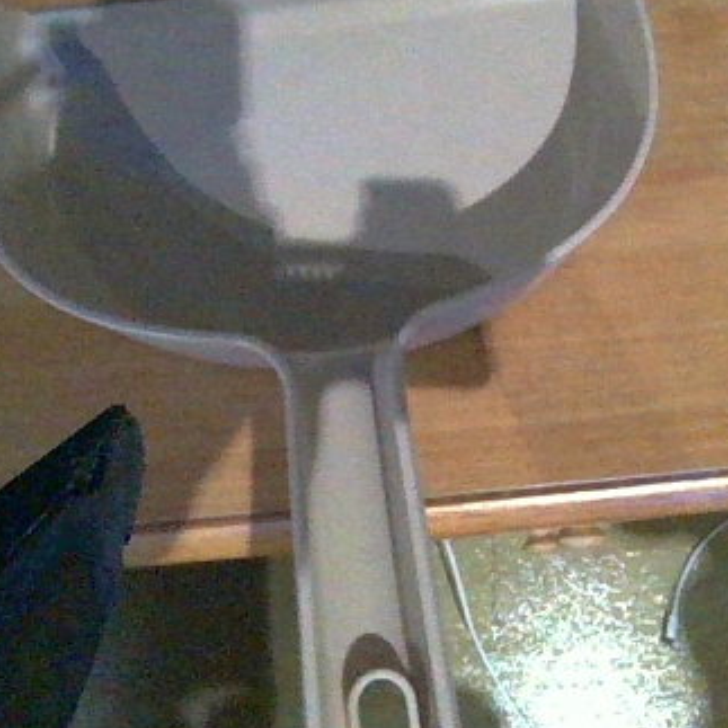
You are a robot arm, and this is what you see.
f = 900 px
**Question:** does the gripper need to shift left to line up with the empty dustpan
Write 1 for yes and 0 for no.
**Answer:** 1

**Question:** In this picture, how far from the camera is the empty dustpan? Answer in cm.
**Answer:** 32.9 cm

